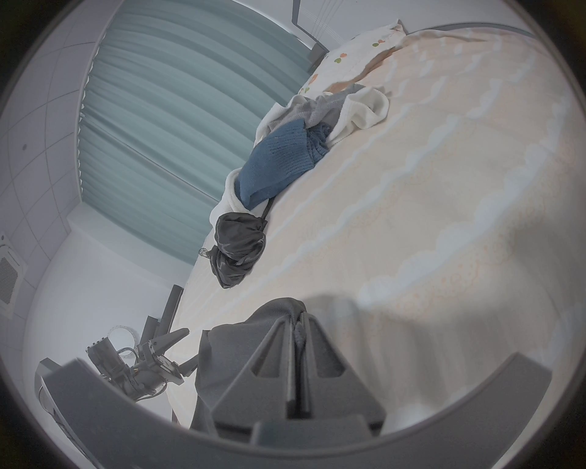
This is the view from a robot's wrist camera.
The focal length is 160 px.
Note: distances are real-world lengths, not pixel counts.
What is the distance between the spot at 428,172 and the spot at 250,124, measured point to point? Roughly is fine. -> 149 centimeters.
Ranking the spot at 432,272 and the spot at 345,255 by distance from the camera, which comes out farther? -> The spot at 345,255.
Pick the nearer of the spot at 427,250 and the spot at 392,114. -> The spot at 427,250.
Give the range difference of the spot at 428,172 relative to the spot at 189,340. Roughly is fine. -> -31 centimeters.
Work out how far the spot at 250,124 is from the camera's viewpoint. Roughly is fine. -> 118 centimeters.
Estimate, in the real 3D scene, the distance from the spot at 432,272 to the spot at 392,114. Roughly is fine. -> 20 centimeters.
